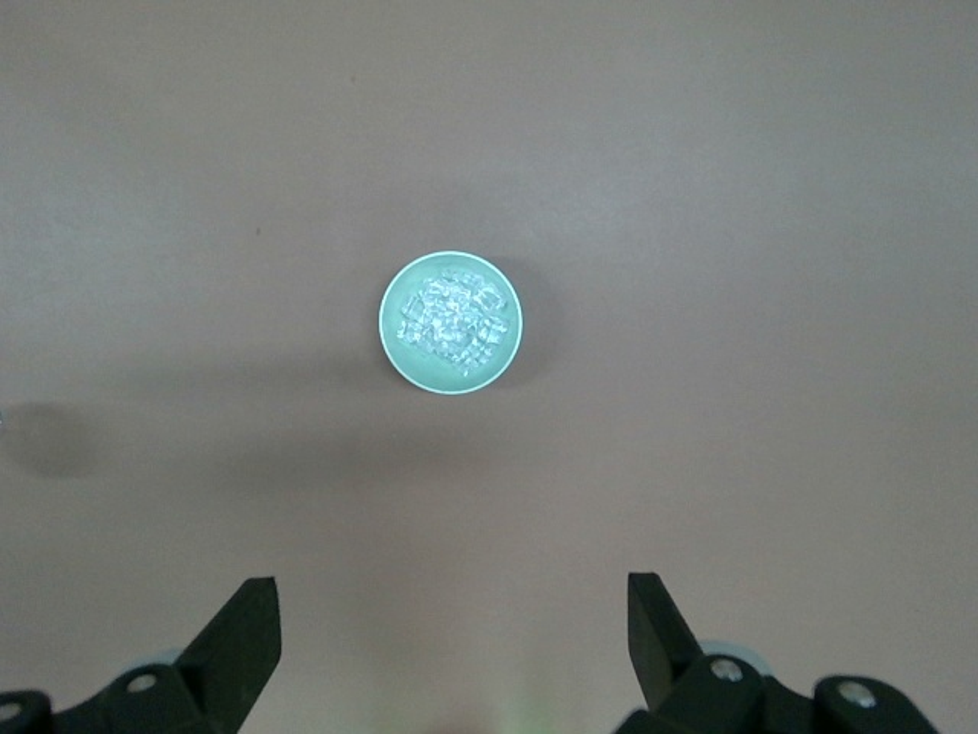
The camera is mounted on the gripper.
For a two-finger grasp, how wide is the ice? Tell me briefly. Around 3.8 inches, I'd say.
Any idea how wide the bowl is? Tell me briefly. That'd be about 5.4 inches.
